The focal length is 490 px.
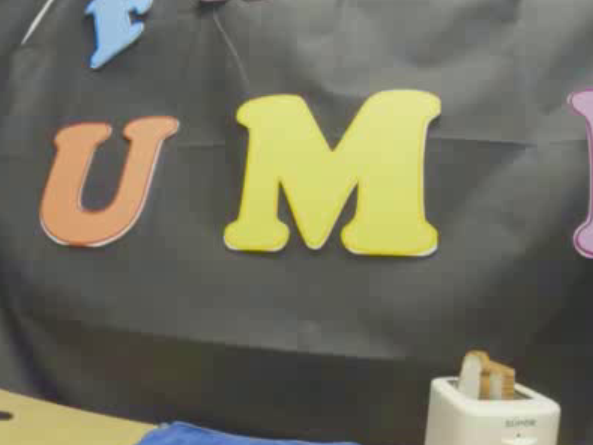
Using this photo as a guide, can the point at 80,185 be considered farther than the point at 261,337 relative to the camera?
Yes

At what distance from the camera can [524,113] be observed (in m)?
0.693

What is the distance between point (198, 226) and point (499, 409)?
1.970ft

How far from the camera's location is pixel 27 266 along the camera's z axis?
90.7 cm

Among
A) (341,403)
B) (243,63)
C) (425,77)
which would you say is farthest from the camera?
(243,63)

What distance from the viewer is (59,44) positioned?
1142 mm

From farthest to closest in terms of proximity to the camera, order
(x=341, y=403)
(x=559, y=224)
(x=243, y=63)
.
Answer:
(x=243, y=63)
(x=341, y=403)
(x=559, y=224)

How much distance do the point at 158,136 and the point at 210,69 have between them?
0.620 feet

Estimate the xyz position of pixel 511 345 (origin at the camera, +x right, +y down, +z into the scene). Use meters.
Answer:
(0.315, 0.202, 0.629)

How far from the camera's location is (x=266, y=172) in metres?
0.832

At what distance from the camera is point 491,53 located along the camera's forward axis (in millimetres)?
752

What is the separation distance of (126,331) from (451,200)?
61.3 centimetres

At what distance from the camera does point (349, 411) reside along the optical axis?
68.9 centimetres

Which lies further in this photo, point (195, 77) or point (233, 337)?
point (195, 77)

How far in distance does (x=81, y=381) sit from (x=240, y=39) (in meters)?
0.836

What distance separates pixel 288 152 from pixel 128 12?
28.99 inches

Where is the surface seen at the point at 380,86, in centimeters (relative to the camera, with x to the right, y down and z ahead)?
(14.0, -27.6, 80.5)

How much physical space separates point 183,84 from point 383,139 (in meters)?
0.465

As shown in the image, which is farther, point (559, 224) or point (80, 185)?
point (80, 185)

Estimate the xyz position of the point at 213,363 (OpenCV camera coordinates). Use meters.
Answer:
(-0.143, 0.259, 0.753)

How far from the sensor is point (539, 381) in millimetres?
614

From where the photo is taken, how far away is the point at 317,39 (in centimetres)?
88.5

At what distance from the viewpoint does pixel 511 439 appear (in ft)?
1.335
